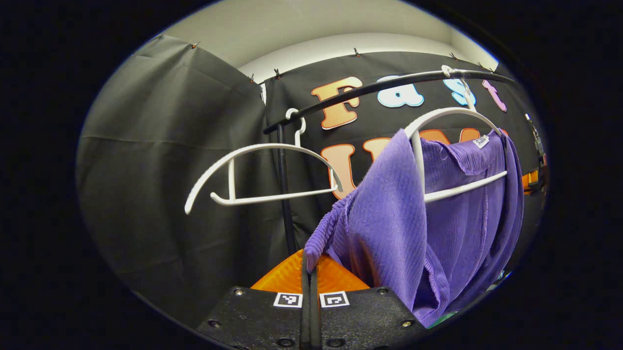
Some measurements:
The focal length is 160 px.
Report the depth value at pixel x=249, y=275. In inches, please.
17.7 inches.
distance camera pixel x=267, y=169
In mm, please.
740 millimetres.
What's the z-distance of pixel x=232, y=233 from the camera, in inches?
18.2 inches.
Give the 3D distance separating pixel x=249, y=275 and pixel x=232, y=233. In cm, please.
21.1 centimetres.
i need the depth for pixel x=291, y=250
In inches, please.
10.5 inches.
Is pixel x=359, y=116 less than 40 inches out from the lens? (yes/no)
Yes.
